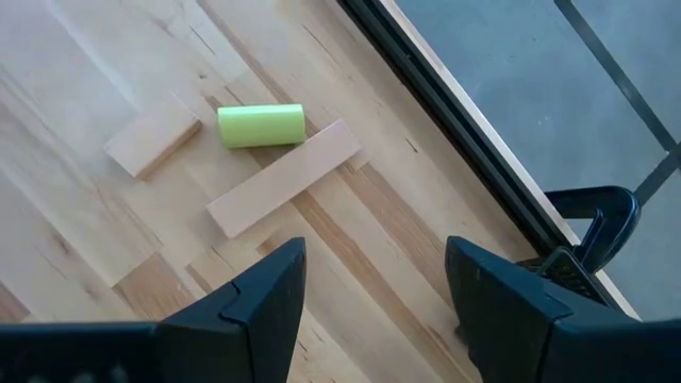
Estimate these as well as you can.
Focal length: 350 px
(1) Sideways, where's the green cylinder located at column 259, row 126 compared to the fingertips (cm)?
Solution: 7.4cm to the left
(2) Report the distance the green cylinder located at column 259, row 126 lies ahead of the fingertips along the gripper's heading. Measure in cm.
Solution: 15.1cm
